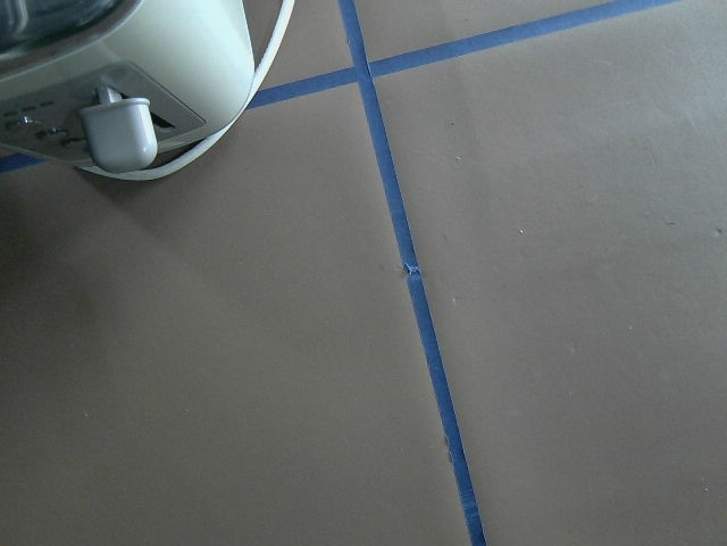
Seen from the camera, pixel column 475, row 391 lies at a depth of 359 millimetres.
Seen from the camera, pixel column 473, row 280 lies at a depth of 354 millimetres.
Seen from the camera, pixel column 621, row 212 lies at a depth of 353 millimetres.
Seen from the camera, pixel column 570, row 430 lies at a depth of 361 millimetres.
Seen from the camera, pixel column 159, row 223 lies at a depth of 350 millimetres.
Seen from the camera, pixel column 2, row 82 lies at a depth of 180 millimetres.
